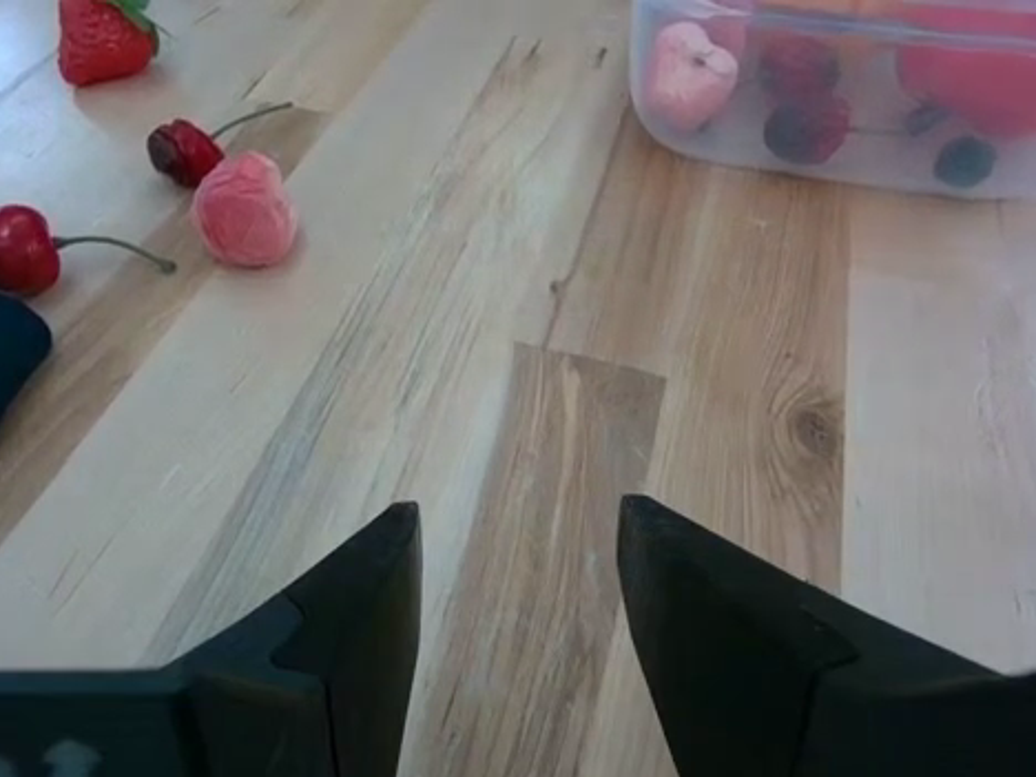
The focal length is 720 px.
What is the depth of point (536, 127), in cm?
25.3
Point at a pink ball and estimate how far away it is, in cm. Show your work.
Pixel: (244, 211)
Endpoints: (223, 162), (264, 265)
Span in pixels = √((264 - 223)² + (265 - 162)²) = 111 px
Physical span ≈ 3.0 cm
Distance from the camera = focal length × physical span / span in pixels = 720 × 3.0 / 111 = 19.5 cm
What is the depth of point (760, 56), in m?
0.21
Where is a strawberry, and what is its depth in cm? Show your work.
Pixel: (116, 54)
Endpoints: (60, 43), (158, 43)
Span in pixels = 158 - 60 = 98 px
Physical span ≈ 3.4 cm
Distance from the camera = focal length × physical span / span in pixels = 720 × 3.4 / 98 = 25.0 cm
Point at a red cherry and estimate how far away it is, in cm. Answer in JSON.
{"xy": [12, 246], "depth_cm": 19.1}
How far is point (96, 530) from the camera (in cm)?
15.8
